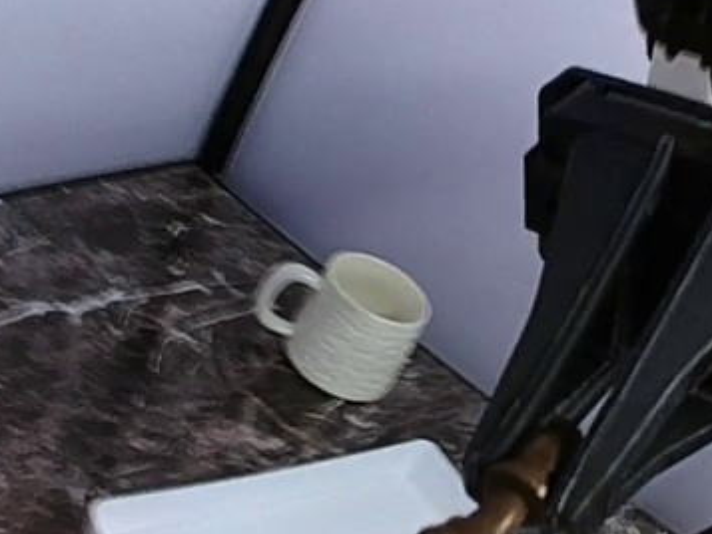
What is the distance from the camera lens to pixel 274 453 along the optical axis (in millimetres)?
477

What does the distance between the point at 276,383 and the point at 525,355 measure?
1.409 feet

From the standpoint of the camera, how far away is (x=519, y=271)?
69.2 centimetres

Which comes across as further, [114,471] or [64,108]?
[64,108]

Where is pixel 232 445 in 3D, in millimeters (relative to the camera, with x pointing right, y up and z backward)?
(-88, -123, -464)

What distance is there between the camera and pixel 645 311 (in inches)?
5.43

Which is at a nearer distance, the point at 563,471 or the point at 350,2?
the point at 563,471

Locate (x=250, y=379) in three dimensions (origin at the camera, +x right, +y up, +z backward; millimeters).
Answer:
(-84, -88, -530)

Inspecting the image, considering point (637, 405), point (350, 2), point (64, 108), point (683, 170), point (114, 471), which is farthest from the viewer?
point (350, 2)

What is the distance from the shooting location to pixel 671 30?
0.117 m

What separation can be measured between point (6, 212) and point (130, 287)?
0.133 m

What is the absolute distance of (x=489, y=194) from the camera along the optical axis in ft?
2.265

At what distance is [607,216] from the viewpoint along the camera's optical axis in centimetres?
13.6

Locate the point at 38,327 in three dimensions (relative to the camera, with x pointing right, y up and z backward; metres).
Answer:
(-0.231, -0.042, -0.462)

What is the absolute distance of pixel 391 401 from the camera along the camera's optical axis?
1.932ft

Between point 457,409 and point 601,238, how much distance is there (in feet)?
1.666

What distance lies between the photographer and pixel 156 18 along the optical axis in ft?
2.035

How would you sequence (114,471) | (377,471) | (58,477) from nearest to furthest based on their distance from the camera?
(58,477) < (114,471) < (377,471)

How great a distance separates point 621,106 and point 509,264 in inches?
21.58

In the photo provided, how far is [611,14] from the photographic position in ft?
1.934

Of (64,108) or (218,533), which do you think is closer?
(218,533)

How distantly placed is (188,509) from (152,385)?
122 mm

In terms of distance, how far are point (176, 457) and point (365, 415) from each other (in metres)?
0.180
